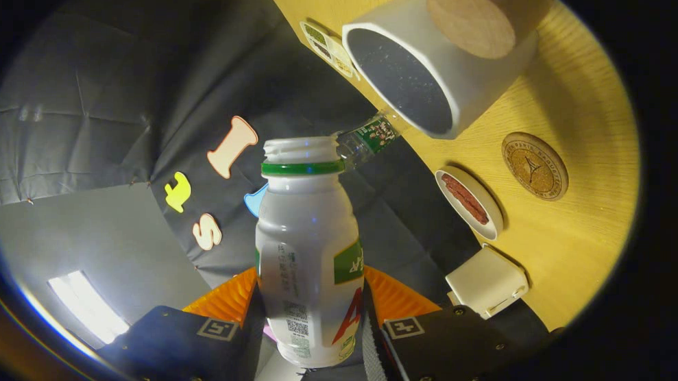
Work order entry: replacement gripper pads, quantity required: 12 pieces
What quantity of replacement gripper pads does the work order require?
12 pieces
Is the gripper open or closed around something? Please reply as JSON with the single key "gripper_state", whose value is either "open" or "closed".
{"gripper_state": "closed"}
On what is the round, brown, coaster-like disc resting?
The round brown disc is resting on the yellow wood-grain table.
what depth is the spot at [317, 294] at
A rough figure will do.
Approximately 9 cm
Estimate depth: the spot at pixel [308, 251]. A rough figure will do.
Approximately 9 cm
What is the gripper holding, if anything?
A white plastic bottle
